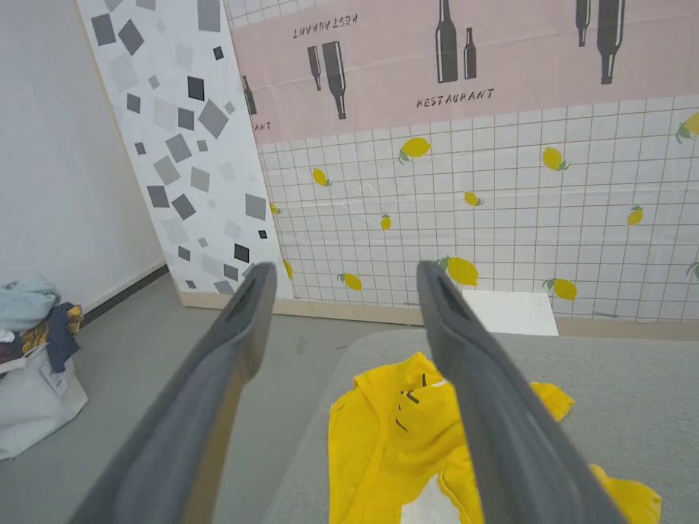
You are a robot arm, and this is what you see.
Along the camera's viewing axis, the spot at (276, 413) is 96 cm out.
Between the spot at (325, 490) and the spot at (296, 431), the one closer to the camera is the spot at (325, 490).
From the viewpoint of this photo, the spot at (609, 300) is 95 cm away.
